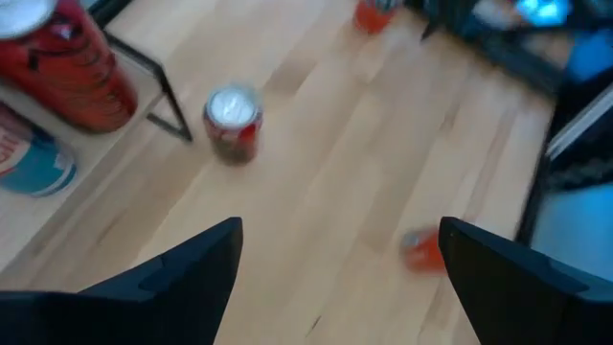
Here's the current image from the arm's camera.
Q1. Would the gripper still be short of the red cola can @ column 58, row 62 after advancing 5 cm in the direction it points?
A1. Yes.

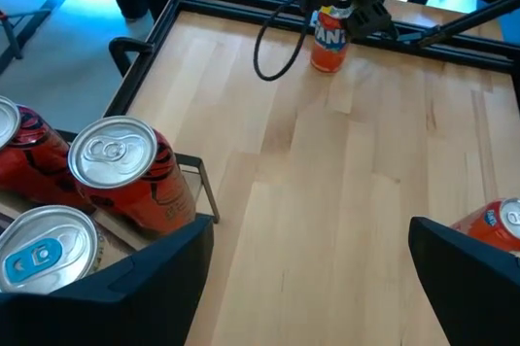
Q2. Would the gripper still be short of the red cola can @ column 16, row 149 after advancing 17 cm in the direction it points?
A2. No.

